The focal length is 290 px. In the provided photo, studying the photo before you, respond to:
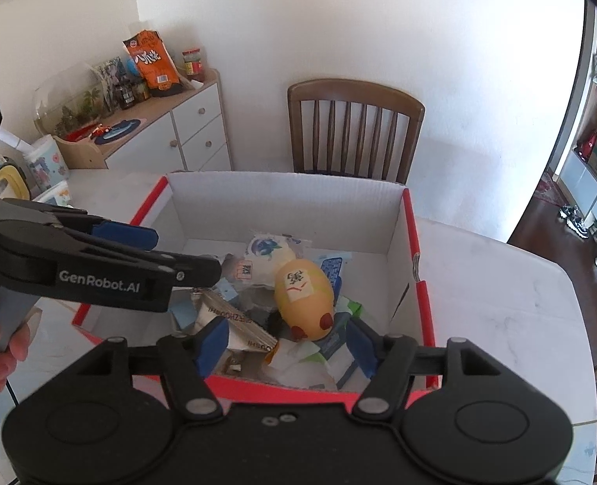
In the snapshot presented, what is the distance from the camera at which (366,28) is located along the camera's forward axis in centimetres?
70.4

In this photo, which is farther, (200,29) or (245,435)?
(200,29)

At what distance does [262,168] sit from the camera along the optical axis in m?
1.209

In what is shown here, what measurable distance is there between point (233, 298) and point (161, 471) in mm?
256

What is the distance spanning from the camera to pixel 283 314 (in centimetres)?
22.3

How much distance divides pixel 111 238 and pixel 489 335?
0.391 metres

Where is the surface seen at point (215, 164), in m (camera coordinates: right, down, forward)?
(-0.322, -0.308, 1.082)

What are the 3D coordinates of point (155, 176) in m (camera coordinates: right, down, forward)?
(-0.278, -0.131, 0.510)

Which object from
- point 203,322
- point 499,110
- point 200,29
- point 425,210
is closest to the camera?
point 203,322

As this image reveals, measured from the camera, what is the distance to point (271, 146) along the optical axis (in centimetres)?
112.0

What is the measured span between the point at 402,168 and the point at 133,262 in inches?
38.70

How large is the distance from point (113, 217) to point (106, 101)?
0.610 meters

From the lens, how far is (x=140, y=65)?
750 mm

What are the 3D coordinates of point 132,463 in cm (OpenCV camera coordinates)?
(-2.9, 3.9, 3.4)

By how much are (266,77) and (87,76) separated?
2.043 feet

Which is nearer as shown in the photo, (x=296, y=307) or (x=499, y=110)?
(x=296, y=307)

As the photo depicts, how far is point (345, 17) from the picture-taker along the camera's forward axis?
0.694 meters

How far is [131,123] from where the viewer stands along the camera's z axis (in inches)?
26.28

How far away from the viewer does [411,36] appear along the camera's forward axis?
677 mm

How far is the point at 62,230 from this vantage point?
104mm

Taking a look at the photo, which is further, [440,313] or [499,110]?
[499,110]

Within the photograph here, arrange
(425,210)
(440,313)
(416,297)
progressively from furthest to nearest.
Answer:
(425,210)
(440,313)
(416,297)

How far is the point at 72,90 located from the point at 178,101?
36.0cm
